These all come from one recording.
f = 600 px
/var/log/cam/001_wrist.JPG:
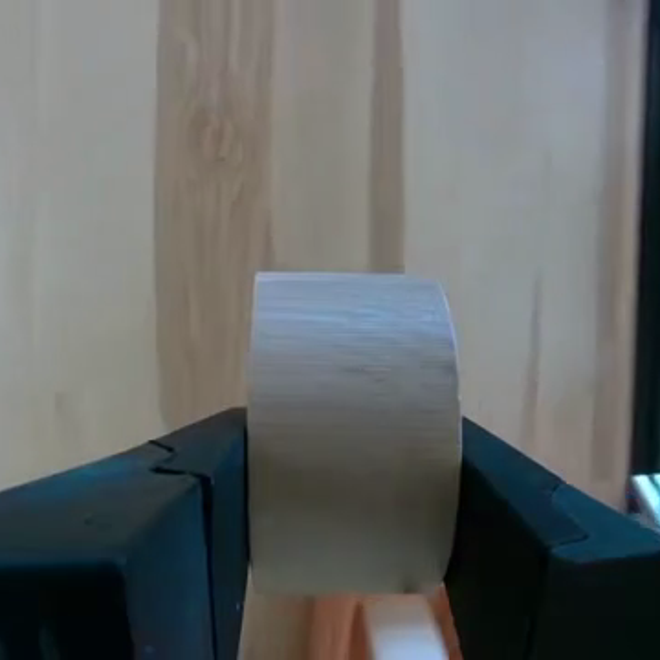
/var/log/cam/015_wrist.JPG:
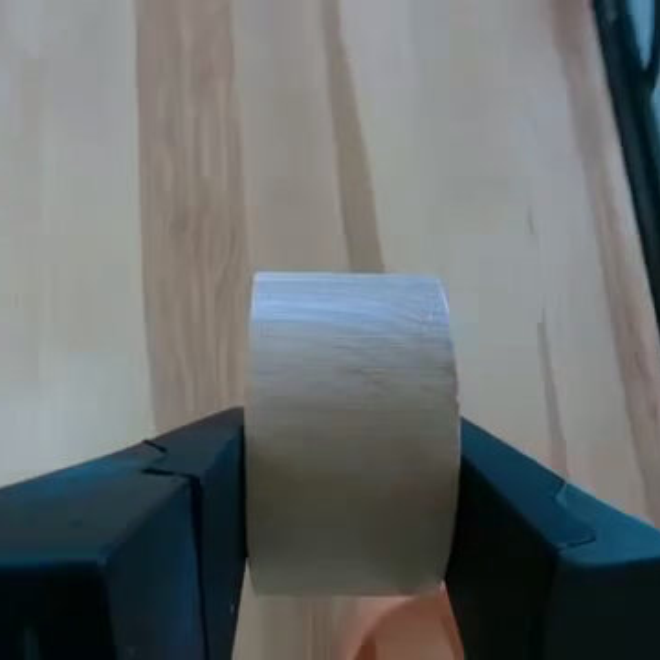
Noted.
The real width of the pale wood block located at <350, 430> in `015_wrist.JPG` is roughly 3.1 cm.
